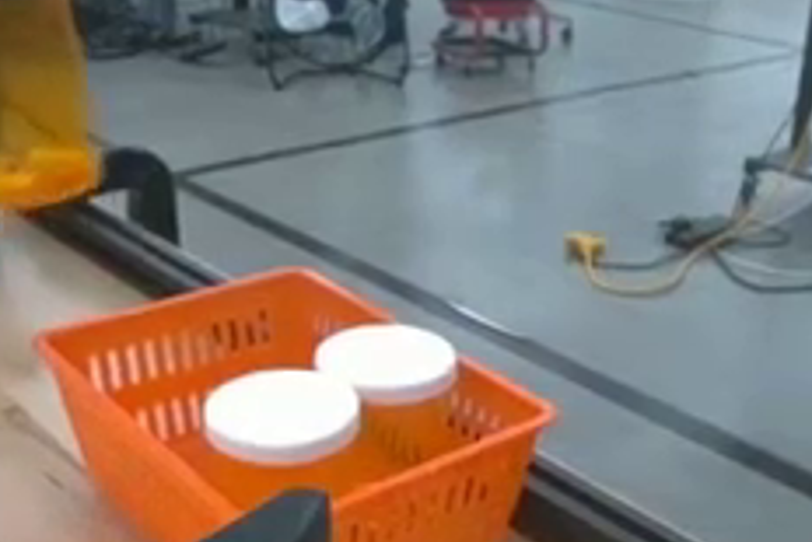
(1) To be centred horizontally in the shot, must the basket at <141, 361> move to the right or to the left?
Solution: right
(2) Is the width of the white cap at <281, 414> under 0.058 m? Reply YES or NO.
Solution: YES
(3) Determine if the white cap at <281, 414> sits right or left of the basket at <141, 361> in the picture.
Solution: right
